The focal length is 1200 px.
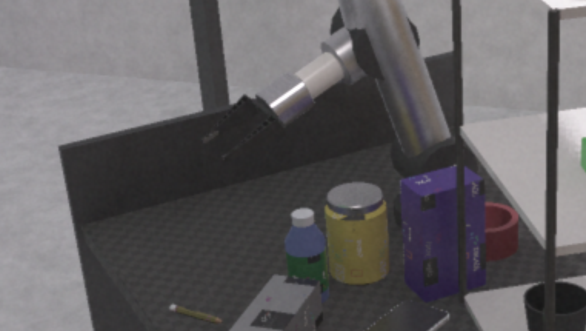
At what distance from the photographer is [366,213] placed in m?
1.644

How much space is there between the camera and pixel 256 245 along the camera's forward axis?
72.04 inches

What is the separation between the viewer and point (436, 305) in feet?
5.330

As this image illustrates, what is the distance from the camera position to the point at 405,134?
1.763 meters

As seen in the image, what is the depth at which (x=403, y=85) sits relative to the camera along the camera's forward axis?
1714 millimetres

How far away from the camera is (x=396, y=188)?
6.465ft
